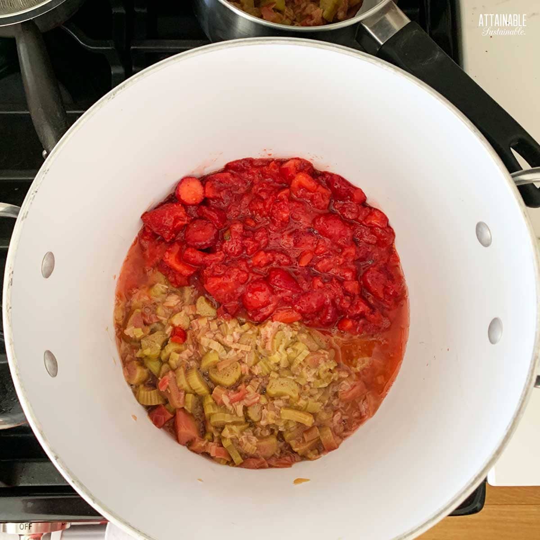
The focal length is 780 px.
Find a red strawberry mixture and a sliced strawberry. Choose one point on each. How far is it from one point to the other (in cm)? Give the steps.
Red strawberry mixture: at (278, 246), depth ≈ 63.6 cm
Sliced strawberry: at (166, 219), depth ≈ 61.8 cm
Gap in the image plane ≈ 9.1 cm
Depth gap = 63.6 - 61.8 = 1.8 cm
Distance = √(gap in the image plane² + depth gap²) = √(9.1² + 1.8²) = 9.3 cm
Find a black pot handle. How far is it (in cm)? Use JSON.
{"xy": [40, 85], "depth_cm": 55.1}
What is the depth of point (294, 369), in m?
0.613
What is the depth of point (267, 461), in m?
0.600
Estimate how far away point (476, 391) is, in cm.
54.3
